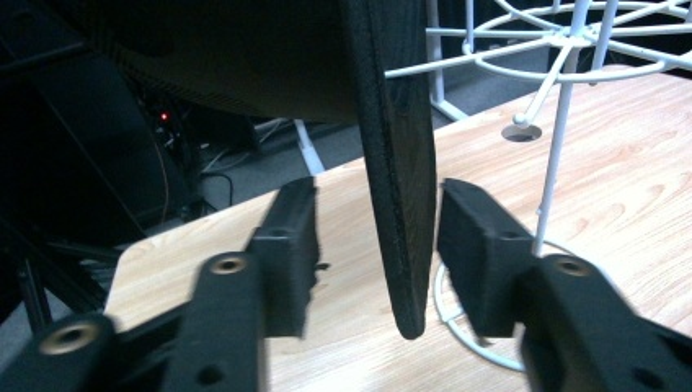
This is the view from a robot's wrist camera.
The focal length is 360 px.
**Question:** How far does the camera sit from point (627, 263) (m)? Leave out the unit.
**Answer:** 0.291

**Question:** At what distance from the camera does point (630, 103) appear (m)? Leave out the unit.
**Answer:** 0.470

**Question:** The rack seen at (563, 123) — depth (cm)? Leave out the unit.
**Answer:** 20.0

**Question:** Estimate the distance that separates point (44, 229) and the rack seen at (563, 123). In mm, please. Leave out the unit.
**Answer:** 1459

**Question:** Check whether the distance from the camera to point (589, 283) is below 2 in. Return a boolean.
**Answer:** False

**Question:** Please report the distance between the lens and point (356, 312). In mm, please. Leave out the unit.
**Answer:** 312

